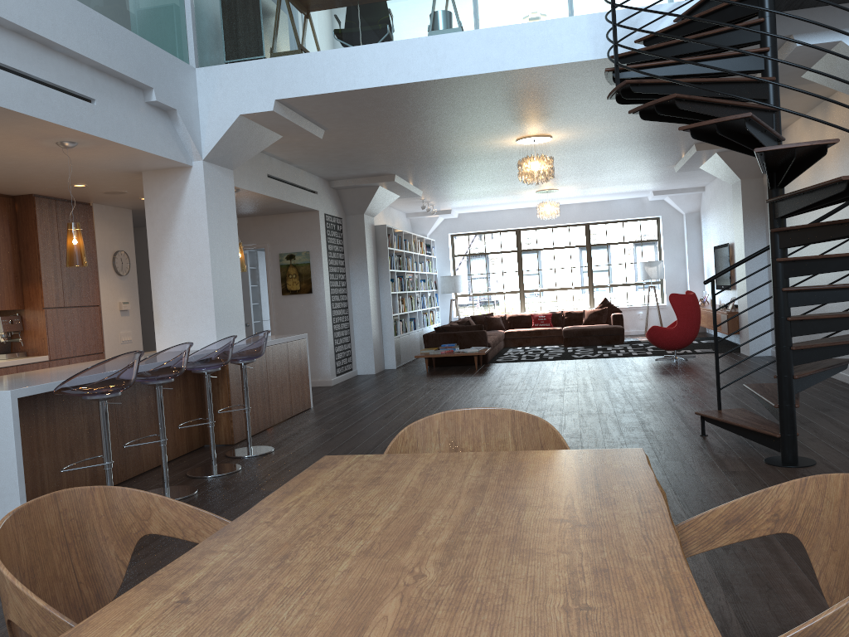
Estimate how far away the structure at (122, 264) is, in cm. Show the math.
Edges: (121, 249), (121, 276)
Actual size ≈ 31.2 cm
Size in pixels = 276 - 249 = 27 px
Focal length ≈ 740 px
Depth = focal length × actual size / size in pixels = 740 × 31.2 / 27 = 855.1 cm
